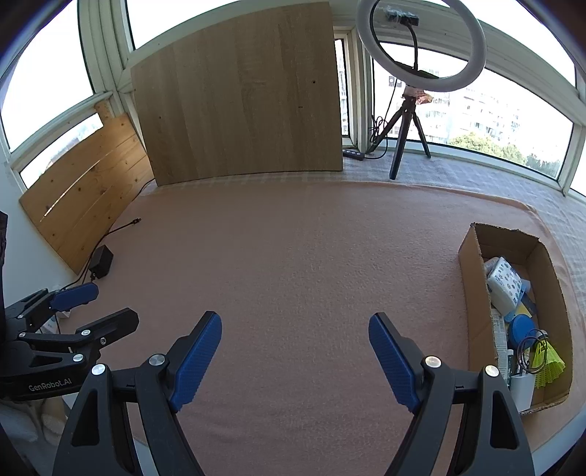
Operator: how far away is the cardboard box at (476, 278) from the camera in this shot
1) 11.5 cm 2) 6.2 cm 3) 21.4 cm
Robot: 3)
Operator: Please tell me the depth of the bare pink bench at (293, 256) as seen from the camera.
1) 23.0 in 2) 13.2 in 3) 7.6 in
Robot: 2)
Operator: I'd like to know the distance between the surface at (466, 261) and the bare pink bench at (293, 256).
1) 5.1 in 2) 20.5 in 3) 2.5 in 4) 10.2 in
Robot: 4)
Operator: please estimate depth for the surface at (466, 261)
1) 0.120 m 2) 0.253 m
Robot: 2)
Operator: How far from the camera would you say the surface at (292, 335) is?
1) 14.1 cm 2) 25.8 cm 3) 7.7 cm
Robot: 2)
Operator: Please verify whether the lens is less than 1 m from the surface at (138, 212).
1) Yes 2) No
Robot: 1)
